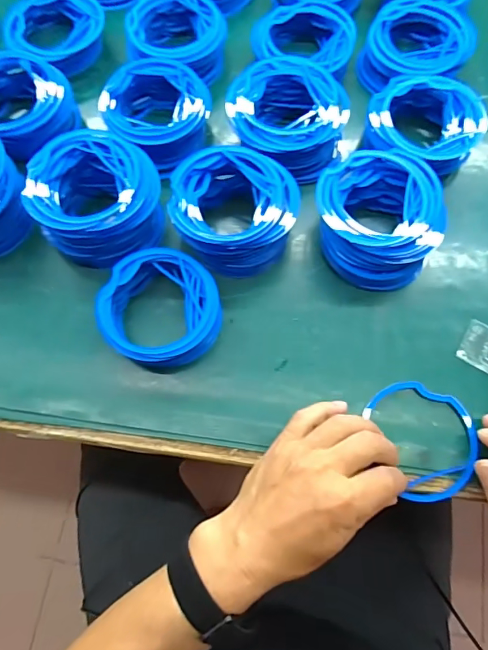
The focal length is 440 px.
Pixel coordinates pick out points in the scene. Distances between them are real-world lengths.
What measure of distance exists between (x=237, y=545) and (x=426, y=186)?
326mm

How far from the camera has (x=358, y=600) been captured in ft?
1.523

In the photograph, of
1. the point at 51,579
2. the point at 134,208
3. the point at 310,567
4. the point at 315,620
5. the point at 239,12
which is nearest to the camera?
the point at 310,567

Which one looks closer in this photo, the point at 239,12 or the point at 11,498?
the point at 239,12

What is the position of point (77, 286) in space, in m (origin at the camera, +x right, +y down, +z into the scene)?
(-0.157, -0.036, 0.415)

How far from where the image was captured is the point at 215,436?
35.8cm

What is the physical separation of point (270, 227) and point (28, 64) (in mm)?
298

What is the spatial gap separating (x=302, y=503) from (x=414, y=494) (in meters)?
0.108

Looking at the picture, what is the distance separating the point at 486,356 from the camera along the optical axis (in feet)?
1.228

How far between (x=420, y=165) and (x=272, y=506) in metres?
0.310

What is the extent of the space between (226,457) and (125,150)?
27.9 cm

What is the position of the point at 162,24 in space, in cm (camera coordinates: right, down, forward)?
(-9.1, -33.5, 49.5)

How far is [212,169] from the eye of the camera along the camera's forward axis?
1.301ft

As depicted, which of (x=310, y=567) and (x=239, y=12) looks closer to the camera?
(x=310, y=567)

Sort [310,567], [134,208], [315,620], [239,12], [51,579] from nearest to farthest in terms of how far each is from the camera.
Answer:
1. [310,567]
2. [134,208]
3. [315,620]
4. [239,12]
5. [51,579]

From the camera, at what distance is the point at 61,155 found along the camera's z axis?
39.2cm

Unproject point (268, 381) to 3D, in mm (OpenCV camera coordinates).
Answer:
(21, 48, 374)

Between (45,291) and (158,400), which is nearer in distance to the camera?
(158,400)

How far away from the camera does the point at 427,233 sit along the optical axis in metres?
0.378

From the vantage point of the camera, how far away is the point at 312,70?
0.426 metres

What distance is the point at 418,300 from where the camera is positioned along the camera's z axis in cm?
40.0

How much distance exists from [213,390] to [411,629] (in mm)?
338

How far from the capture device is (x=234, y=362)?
1.253 feet
